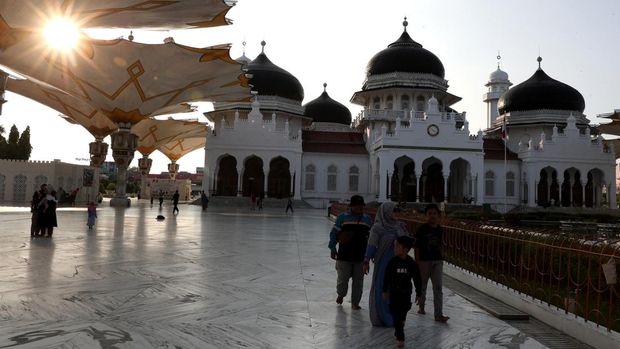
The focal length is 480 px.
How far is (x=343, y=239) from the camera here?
6.09 metres

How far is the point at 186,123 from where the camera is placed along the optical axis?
47.1m

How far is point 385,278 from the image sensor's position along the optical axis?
16.6 feet

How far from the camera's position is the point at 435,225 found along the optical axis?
6078 mm

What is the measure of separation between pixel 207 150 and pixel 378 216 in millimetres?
35945

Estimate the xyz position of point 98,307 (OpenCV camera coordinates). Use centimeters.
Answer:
(-247, 155, 563)

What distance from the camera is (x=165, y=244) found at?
1180 centimetres

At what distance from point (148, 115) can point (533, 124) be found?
3504cm

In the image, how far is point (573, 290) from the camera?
8875 millimetres

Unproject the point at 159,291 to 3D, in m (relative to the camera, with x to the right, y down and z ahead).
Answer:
(-2.05, 1.59, 6.58)

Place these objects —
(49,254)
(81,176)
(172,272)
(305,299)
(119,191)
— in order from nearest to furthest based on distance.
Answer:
1. (305,299)
2. (172,272)
3. (49,254)
4. (119,191)
5. (81,176)

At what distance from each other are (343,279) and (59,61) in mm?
24419

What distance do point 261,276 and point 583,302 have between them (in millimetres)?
5036

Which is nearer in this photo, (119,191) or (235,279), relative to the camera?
(235,279)

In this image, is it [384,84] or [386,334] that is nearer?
[386,334]

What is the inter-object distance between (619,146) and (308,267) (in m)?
50.4

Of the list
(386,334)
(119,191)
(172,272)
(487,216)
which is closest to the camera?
(386,334)

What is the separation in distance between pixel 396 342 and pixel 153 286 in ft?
12.2

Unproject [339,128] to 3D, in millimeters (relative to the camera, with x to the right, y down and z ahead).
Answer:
(3236, -5046, 52969)

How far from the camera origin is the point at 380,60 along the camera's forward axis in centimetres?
4691

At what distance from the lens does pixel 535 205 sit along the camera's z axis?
4100cm

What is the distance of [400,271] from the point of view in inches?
192
